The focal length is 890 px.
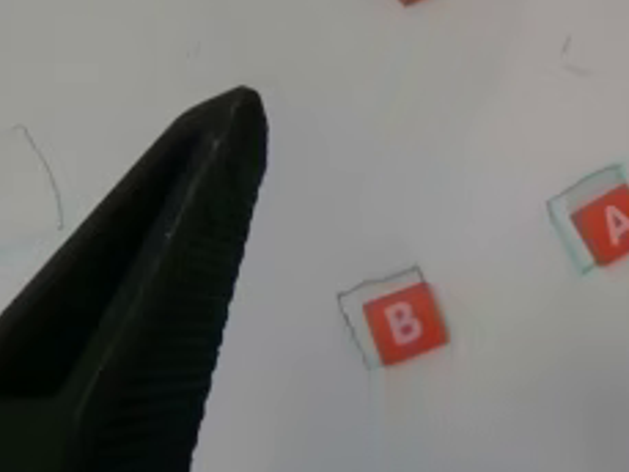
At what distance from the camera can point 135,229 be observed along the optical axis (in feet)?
0.341

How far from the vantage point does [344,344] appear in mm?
415

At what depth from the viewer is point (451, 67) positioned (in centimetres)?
43.1

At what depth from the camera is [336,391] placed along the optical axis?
0.412 metres

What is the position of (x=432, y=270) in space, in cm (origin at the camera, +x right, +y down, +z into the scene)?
(5.6, 1.6, 41.9)

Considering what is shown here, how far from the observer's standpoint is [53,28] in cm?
43.1

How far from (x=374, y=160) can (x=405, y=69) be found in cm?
4.8

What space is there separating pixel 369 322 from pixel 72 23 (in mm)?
192

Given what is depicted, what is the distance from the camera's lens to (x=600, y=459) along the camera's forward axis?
0.408 m

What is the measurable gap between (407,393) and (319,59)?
16.3 centimetres

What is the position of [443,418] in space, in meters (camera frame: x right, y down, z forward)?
(0.060, 0.083, 0.411)

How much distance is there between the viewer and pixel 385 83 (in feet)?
1.408

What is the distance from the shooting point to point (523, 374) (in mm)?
413

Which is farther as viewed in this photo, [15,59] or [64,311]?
[15,59]

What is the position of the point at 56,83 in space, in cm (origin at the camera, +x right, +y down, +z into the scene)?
(-11.2, -6.9, 42.8)

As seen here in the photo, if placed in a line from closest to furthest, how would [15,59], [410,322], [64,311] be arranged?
[64,311] → [410,322] → [15,59]

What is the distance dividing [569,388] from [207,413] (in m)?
0.163

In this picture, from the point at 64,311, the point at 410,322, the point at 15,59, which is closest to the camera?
the point at 64,311

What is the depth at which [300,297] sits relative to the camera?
16.43 inches

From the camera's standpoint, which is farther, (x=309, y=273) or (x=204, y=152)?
(x=309, y=273)

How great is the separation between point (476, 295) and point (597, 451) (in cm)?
9.3

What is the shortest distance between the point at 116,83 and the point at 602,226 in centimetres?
23.4

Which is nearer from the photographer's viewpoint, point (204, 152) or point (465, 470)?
point (204, 152)
